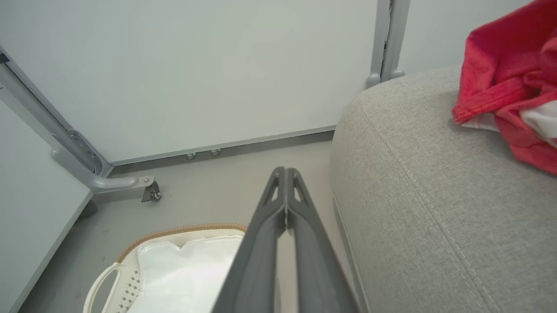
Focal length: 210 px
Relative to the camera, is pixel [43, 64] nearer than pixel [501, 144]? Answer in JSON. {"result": false}
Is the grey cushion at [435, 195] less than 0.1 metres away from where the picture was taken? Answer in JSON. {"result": false}
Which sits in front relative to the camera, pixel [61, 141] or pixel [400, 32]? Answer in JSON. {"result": "pixel [400, 32]"}
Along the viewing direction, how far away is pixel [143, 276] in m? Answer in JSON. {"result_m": 0.433}
